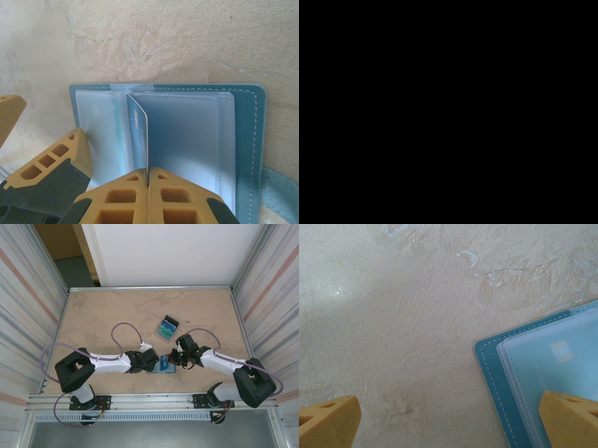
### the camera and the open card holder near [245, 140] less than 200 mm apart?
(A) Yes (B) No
A

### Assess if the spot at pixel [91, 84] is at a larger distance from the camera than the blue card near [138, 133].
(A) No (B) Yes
B

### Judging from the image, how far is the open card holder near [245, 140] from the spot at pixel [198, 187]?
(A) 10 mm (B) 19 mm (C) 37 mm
C

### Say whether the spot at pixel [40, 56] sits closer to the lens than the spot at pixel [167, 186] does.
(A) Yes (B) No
B

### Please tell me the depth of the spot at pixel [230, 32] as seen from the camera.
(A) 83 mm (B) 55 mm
A

